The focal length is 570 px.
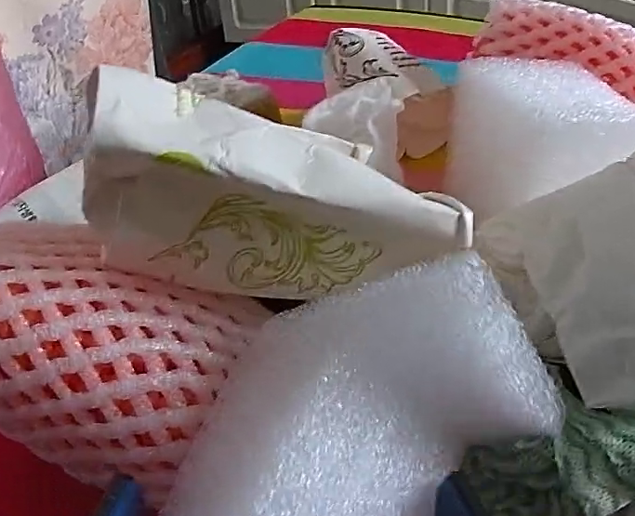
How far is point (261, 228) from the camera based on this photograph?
5.23 inches

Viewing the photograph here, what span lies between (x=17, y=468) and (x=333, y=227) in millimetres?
128

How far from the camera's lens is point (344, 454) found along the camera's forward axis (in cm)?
10.0

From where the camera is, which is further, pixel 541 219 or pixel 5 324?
pixel 541 219

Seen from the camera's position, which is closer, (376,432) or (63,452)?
(376,432)

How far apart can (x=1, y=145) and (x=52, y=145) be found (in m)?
0.326

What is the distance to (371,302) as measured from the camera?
4.34 inches

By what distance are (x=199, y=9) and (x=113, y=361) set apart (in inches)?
90.93

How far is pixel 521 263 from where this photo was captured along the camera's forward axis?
0.147 m

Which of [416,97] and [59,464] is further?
[416,97]

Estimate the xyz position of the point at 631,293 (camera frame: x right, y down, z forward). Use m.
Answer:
(0.075, 0.006, 0.122)

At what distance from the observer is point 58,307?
0.124 meters

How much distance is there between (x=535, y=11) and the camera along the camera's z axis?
0.221 metres

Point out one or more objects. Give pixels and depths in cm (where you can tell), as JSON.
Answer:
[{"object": "crumpled paper pack", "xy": [269, 213], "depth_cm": 13.0}, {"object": "pink net sleeve", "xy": [65, 355]}, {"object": "white foam block", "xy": [334, 474], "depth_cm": 9.8}]

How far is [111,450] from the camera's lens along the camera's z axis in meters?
0.124

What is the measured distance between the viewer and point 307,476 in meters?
0.096

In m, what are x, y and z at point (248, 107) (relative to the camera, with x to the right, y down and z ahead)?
(-0.033, -0.076, 0.279)
